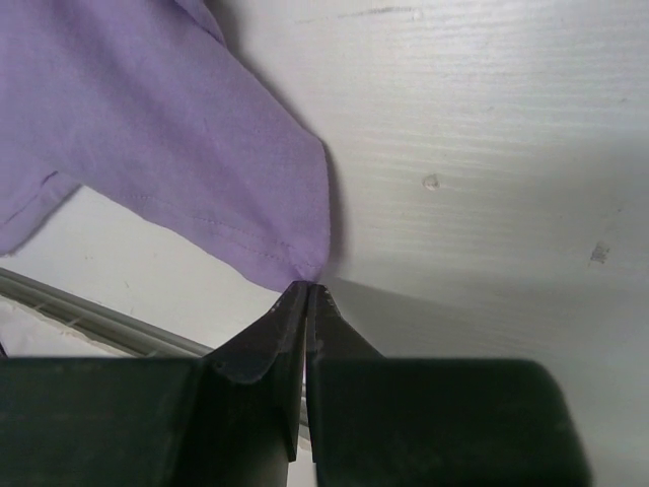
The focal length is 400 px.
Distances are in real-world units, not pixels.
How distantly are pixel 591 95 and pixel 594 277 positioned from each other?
50mm

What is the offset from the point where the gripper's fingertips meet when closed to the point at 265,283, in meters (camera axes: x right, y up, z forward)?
(-0.020, 0.002, 0.024)

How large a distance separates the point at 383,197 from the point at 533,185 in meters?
0.046

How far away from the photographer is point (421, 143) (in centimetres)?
12.2

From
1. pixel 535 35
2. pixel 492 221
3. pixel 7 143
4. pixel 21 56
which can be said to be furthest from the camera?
pixel 7 143

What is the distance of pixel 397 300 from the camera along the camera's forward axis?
0.491ft

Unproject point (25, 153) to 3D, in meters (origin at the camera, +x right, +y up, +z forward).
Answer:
(-0.175, 0.056, 0.229)

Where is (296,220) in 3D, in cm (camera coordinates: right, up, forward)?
(-1.1, 1.1, 15.1)

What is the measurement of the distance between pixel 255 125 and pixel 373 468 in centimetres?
13.1

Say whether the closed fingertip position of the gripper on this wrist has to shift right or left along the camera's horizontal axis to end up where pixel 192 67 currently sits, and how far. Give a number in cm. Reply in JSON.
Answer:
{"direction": "left", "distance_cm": 4.1}

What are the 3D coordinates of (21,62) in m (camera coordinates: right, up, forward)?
(-0.130, 0.081, 0.169)

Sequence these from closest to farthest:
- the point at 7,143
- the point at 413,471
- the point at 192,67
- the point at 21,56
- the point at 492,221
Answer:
the point at 413,471
the point at 492,221
the point at 192,67
the point at 21,56
the point at 7,143

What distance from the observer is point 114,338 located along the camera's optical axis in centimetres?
28.1

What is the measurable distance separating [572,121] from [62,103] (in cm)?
19.7

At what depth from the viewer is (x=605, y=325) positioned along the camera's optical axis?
4.60 inches

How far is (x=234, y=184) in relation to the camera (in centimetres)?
15.9

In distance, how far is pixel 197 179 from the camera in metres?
0.166

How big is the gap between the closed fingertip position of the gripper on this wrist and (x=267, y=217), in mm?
35

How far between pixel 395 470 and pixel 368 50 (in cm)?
11.8

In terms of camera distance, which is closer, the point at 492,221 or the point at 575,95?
the point at 575,95

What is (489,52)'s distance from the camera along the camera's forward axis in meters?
0.104

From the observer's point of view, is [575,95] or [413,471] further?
[575,95]

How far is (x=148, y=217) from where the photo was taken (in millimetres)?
195

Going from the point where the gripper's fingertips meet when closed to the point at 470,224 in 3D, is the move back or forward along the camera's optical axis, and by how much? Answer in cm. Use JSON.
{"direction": "back", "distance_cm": 2.5}

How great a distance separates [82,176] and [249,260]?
0.099 meters

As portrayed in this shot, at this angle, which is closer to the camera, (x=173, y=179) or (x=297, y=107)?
(x=297, y=107)

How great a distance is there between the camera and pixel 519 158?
0.111 meters
